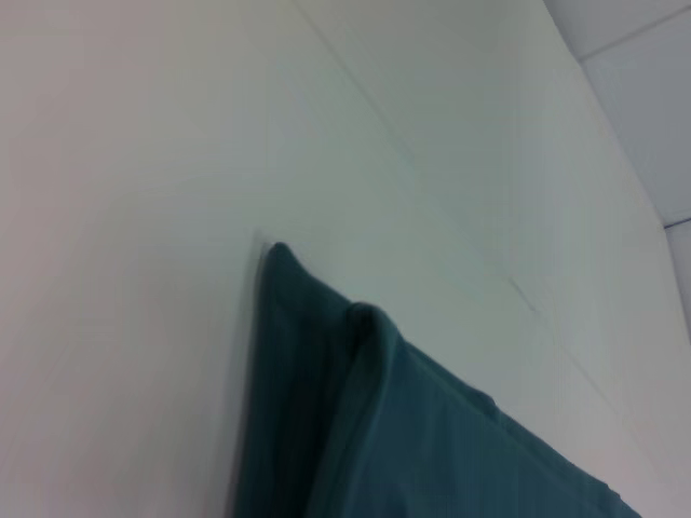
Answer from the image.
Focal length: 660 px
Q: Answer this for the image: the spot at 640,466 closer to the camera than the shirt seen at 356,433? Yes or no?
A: No
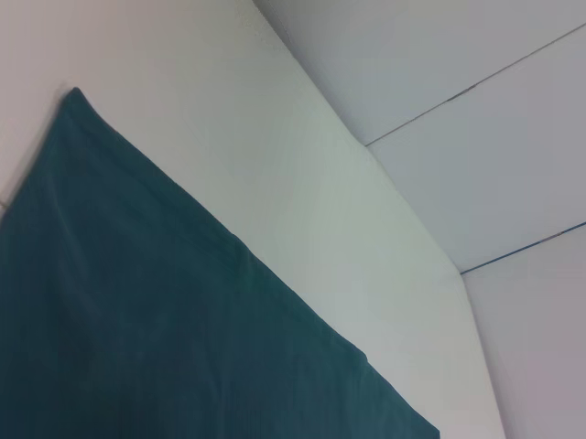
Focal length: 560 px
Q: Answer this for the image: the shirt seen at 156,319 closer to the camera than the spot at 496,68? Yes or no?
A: Yes
